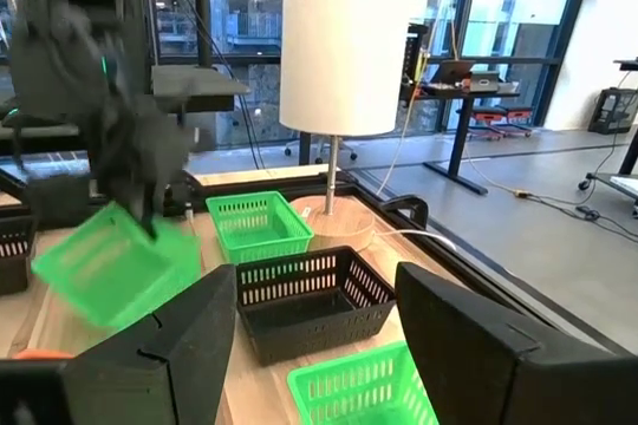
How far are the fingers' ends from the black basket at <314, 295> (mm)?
Looks like 357 millimeters.
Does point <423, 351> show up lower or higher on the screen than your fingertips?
In the image, point <423, 351> appears lower than the fingertips.
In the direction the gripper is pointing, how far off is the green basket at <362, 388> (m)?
Roughly 0.14 meters.
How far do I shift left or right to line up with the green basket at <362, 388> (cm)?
5 centimeters right, roughly.
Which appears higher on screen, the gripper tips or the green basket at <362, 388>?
The gripper tips are higher in the image.
